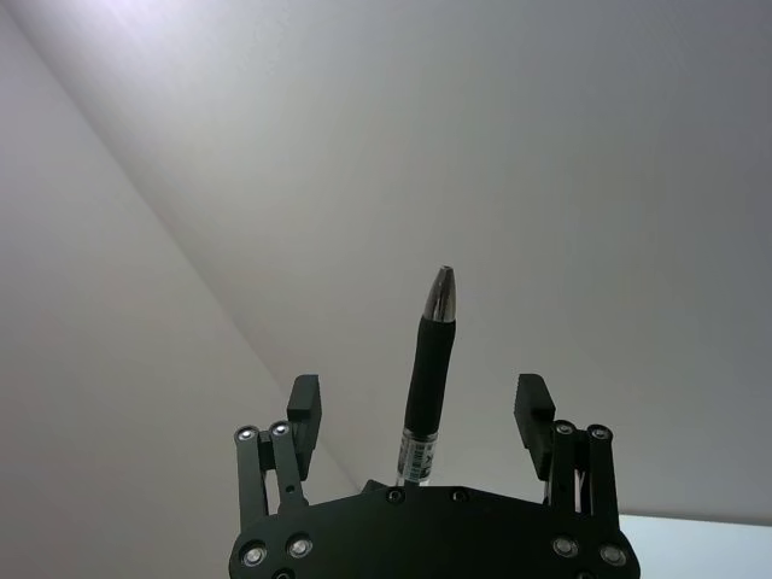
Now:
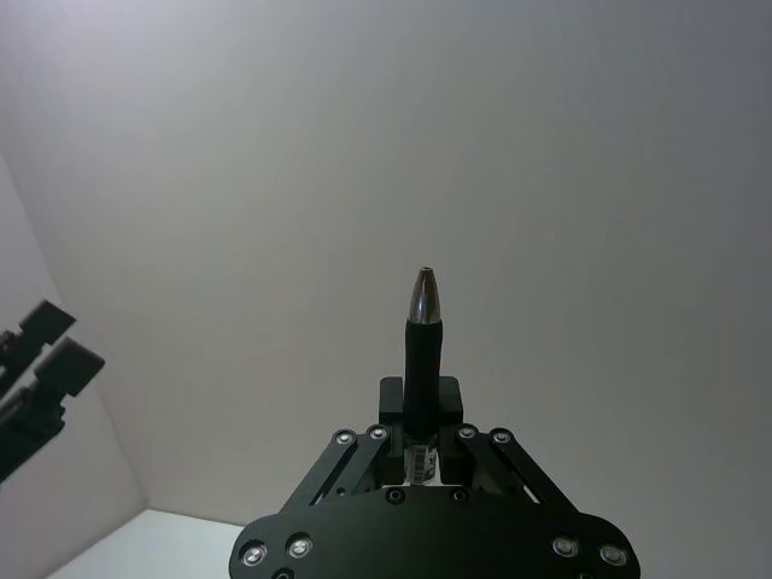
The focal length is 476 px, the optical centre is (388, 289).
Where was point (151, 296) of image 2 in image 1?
[311, 315]
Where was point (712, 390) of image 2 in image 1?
out of view
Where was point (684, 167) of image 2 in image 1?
out of view
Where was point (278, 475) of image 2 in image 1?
[470, 453]
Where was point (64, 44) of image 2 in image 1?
[179, 120]
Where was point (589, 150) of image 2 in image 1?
[743, 34]
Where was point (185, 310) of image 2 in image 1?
[343, 321]
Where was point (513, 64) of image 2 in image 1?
out of view
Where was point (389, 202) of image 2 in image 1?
[508, 169]
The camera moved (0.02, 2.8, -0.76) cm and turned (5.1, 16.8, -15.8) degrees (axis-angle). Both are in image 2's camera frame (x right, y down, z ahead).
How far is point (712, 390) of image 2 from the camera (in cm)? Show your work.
Match in image 1: out of view, so can't triangulate
Estimated depth ≈ 31.4 cm
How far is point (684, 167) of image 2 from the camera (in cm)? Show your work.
Match in image 1: out of view, so can't triangulate
Estimated depth ≈ 28.9 cm
